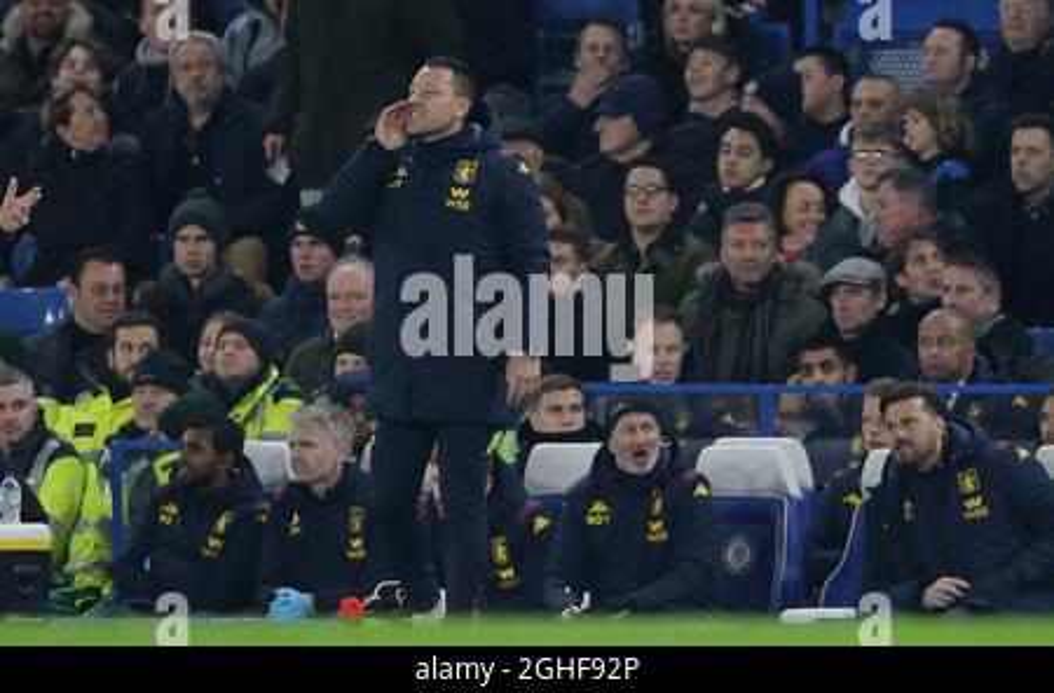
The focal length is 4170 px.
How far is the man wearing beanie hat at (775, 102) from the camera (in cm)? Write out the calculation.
Edges: (781, 64), (781, 142)
True size ≈ 38.2 cm
Apparent size = 142 − 64 = 78 px
Depth = focal length × true size ÷ apparent size = 4170 × 38.2 ÷ 78 = 2042.2 cm
